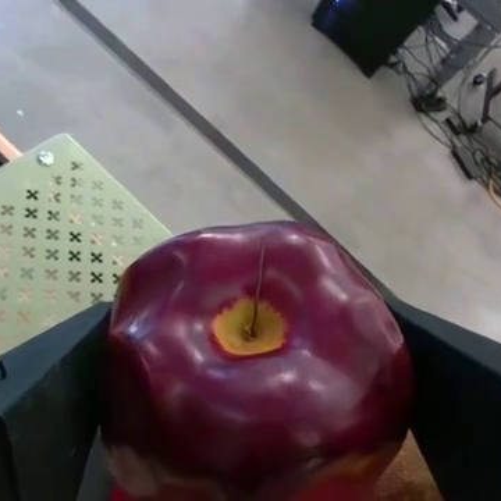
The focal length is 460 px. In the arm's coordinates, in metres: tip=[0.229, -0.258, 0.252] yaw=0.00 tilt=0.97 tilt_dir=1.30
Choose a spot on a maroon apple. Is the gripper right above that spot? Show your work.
Maroon apple: pixel (252, 363)
Going straight down, the gripper lands at: (259, 323)
Gap right in the picture ~ -0.013 m
Gap up in the picture ~ -0.018 m
Picture right, in the arm's axes = (cos(yaw), sin(yaw)) = (cos(0.00), sin(0.00)) = (1.000, 0.000)
Picture up, in the arm's axes = (-sin(yaw), cos(yaw)) = (0.000, 1.000)
Move = gap right * picture right + gap up * picture up = -0.013 * (1.000, 0.000) + (-0.018) * (0.000, 1.000) = (-0.013, -0.018) m
New position = tip + move = (0.229, -0.258) + (-0.013, -0.018) = (0.216, -0.276) m
Distance to move = sqrt((-0.013)**2 + (-0.018)**2) = 0.022 m
Lined up (within 0.02 m)? 0.022 >= 0.02, so no
